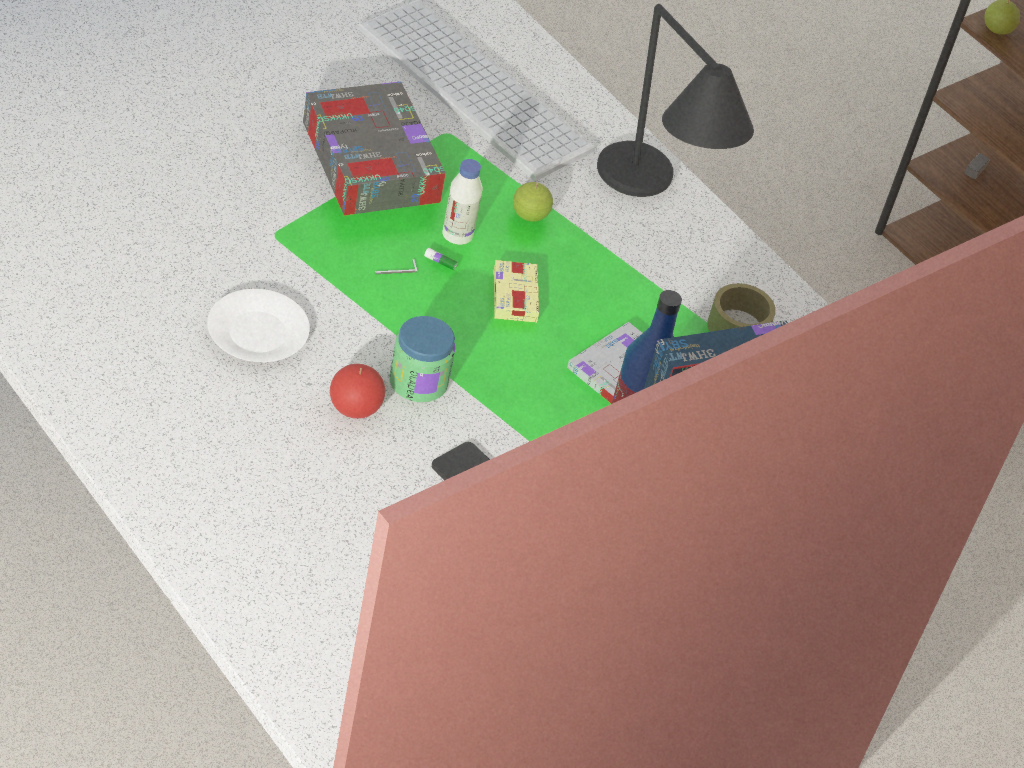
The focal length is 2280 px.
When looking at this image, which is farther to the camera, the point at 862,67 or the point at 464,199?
the point at 862,67

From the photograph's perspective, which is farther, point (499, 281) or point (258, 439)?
point (499, 281)

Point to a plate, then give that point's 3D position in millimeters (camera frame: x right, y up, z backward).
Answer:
(258,325), at (-361, 83, -3238)

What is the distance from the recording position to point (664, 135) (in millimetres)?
4928

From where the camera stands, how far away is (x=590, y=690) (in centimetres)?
291.7

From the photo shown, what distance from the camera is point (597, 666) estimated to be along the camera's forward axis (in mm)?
2878

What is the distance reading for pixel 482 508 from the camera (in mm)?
2404

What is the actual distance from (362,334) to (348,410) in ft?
0.605

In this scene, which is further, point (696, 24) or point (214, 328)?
point (696, 24)

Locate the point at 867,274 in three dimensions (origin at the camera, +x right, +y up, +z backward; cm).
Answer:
(73.8, 22.7, -472.5)

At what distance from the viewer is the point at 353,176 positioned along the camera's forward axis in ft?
11.139

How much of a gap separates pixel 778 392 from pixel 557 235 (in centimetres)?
88.0

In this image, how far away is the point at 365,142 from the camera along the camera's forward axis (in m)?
3.451

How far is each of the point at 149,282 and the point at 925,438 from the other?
3.670 ft

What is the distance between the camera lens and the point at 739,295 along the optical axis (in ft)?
11.142

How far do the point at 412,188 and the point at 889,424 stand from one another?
884 mm

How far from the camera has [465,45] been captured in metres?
3.720

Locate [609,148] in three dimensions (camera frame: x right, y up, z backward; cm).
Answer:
(15.4, 37.2, -359.9)
